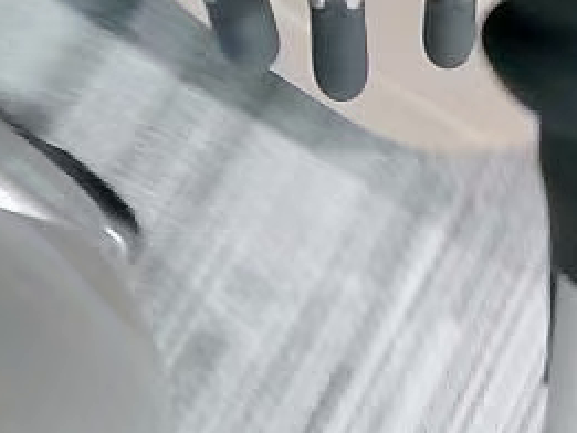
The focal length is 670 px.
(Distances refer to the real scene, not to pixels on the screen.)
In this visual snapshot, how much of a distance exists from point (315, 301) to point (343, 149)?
0.14 m

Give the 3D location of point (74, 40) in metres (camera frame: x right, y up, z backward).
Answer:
(-0.157, 0.135, -0.564)

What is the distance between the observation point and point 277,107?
59.1 cm

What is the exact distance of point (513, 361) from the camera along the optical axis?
63.5 centimetres

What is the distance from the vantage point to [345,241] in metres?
0.60

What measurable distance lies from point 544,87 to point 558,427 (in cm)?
8.9

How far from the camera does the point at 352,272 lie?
23.81 inches

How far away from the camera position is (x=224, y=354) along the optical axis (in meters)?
0.59

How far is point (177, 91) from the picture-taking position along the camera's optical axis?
57.7cm

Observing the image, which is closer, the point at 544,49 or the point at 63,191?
the point at 544,49

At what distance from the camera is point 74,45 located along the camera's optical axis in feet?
1.85

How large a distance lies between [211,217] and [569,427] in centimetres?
47.3

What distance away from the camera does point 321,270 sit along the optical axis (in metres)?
0.60

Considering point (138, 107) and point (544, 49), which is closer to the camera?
point (544, 49)

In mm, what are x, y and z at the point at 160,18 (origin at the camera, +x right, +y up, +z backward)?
(-98, 159, -574)

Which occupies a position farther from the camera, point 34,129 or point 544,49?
point 34,129

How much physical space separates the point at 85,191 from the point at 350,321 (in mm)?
239

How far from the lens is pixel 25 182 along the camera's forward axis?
1.832 feet

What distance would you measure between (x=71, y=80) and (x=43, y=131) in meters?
0.04

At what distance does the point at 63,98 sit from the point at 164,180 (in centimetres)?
9.3

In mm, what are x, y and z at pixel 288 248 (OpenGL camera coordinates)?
(1, -27, -594)
